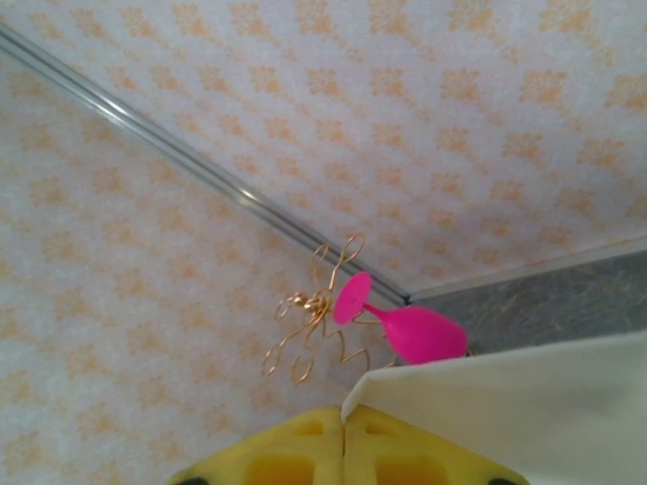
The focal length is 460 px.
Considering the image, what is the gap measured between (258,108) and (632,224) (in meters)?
0.587

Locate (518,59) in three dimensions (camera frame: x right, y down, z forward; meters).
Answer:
(0.218, -0.204, 0.506)

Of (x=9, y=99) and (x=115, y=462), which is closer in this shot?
(x=115, y=462)

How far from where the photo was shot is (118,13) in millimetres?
677

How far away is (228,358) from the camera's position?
856 mm

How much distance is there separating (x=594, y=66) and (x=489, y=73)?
110mm

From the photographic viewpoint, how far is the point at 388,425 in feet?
0.260

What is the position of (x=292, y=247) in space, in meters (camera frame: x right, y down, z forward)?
(-0.065, 0.012, 0.983)

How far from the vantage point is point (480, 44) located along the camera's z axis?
1.670 feet

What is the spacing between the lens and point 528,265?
0.800 m

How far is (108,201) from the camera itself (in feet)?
2.680

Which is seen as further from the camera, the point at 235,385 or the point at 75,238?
the point at 235,385

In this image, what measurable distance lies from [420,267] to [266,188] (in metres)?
0.359

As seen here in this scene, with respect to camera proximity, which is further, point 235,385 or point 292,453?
point 235,385

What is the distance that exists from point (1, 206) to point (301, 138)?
0.478m

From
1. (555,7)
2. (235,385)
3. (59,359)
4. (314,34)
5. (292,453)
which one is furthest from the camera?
(235,385)

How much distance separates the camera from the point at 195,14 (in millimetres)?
626

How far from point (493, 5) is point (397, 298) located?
70.9 centimetres

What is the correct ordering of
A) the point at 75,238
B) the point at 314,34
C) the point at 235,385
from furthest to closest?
the point at 235,385, the point at 75,238, the point at 314,34

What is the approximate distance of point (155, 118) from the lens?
85.8 centimetres

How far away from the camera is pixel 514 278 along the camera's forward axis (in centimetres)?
81.1

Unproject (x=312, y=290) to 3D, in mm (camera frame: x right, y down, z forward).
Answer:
(-23, 102, 982)

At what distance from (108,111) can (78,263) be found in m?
0.276
